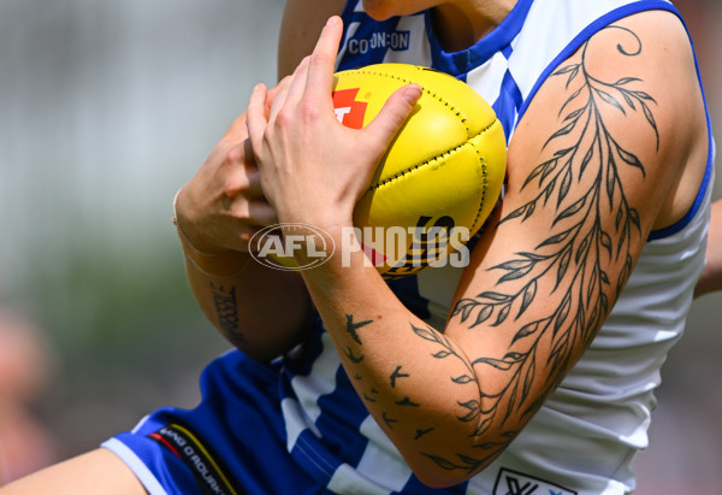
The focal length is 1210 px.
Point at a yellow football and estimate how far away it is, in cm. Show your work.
Location: (422, 165)
Edges: (418, 66), (430, 264)
Span in pixels = sqrt((430 - 418)**2 + (264 - 66)**2) = 198 px
True span ~ 16.0 cm
Depth = focal length * true span / span in pixels = 1210 * 16.0 / 198 = 97.8 cm
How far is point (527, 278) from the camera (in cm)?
96.0
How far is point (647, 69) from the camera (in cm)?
96.9
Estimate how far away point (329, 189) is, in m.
0.943
